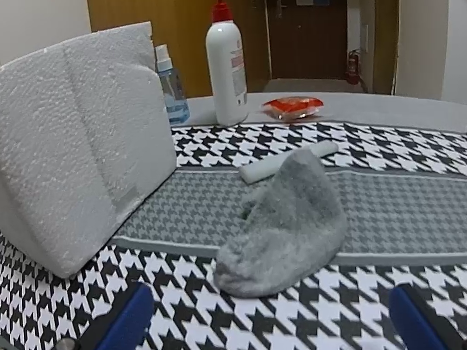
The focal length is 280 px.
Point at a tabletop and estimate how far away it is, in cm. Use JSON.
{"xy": [316, 341], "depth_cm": 13.9}
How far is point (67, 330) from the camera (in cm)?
14.1
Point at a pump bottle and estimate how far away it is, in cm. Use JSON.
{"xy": [226, 72], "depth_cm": 34.1}
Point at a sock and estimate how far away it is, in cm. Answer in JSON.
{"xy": [287, 225], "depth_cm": 19.9}
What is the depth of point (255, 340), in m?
0.14
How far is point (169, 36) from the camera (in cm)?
121.6
